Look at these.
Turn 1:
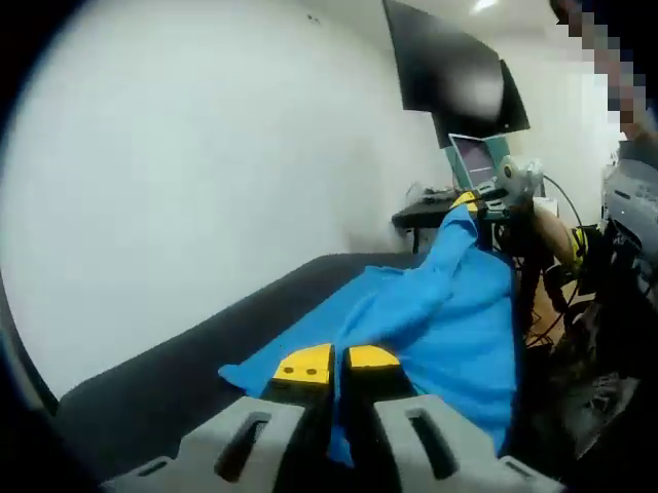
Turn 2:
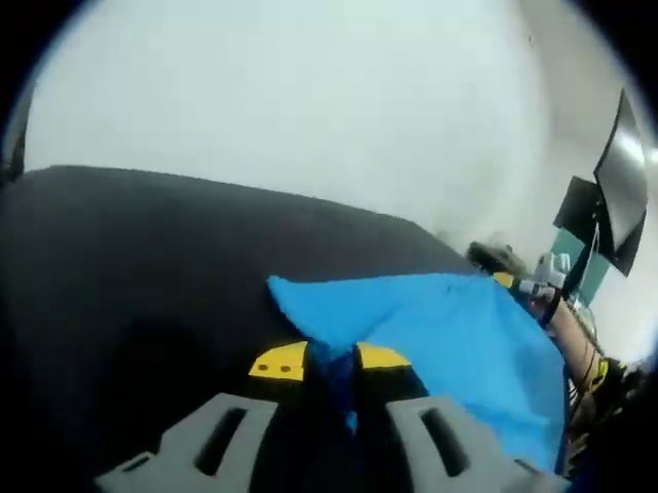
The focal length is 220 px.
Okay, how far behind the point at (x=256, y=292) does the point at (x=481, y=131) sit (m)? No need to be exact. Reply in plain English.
The point at (x=481, y=131) is farther by 0.47 metres.

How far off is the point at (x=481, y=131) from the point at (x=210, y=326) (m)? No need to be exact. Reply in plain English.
~1.01 metres

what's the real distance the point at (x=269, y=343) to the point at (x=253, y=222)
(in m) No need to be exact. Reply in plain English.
approx 0.19 metres

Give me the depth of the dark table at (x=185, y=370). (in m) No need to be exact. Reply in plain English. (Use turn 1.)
Close to 0.31 metres.

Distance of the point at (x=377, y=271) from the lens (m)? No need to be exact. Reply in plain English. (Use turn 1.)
The depth is 0.56 metres.

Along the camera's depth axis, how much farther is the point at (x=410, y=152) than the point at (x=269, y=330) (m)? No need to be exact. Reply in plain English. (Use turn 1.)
By about 1.19 metres.

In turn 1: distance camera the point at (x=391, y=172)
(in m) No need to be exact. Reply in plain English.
The point at (x=391, y=172) sits about 1.38 metres away.

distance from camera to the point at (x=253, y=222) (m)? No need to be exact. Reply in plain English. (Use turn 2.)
About 0.28 metres.

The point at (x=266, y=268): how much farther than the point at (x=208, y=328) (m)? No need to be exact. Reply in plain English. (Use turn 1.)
By about 0.24 metres.

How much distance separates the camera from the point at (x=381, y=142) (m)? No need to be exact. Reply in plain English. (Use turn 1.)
Looks like 1.30 metres.

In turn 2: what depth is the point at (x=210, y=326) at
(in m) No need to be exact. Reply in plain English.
Somewhere near 0.13 metres.

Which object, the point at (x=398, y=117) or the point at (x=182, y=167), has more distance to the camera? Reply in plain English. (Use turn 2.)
The point at (x=398, y=117), I'd say.

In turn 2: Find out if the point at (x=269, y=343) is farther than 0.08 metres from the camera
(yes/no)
Yes

